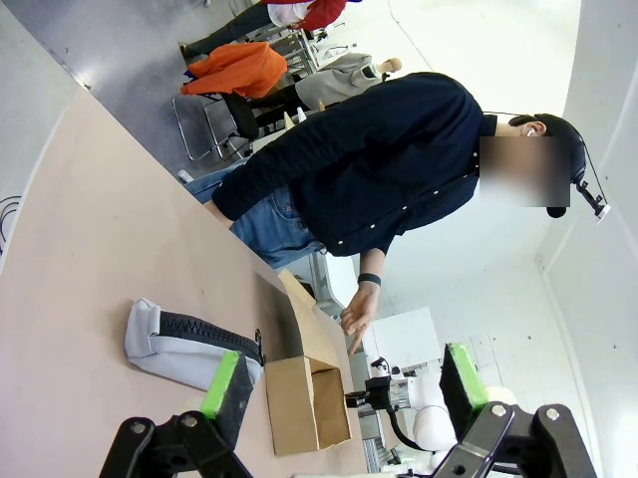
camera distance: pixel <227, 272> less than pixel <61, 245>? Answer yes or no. No.
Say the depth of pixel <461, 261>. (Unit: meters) 3.25 metres.
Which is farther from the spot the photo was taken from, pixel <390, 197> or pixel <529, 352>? Pixel <529, 352>.
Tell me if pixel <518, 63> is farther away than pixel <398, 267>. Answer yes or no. No.
